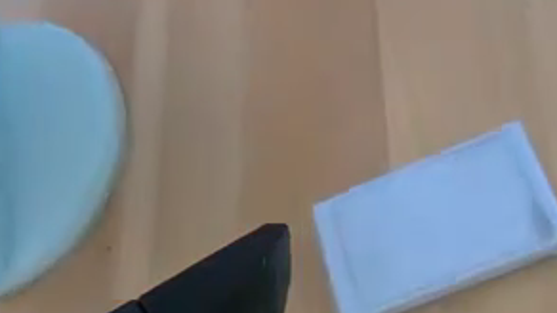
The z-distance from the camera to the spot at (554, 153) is 16 cm.
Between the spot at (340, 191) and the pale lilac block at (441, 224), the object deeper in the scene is the spot at (340, 191).
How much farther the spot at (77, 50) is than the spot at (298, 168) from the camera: 5 cm.
